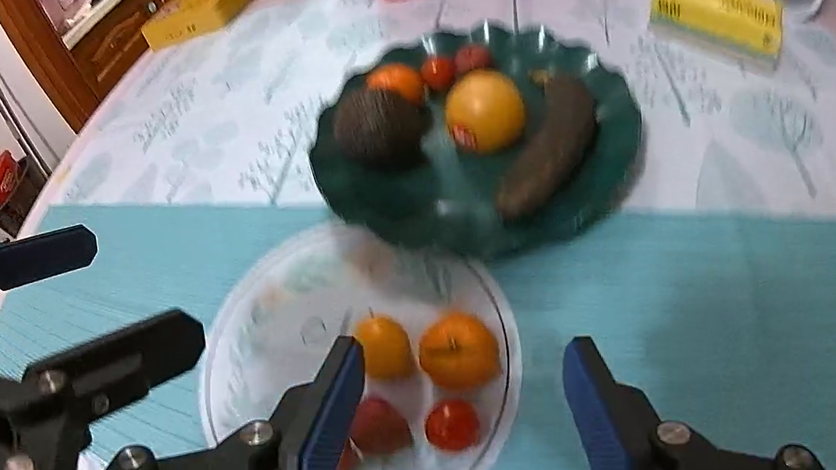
Turn this picture through a half turn: is the yellow box at 207,7 then on the right or left of it?

right

Say the yellow box at 207,7 is blown leftward. Does it drift toward the edge or the middle of the image?

the edge

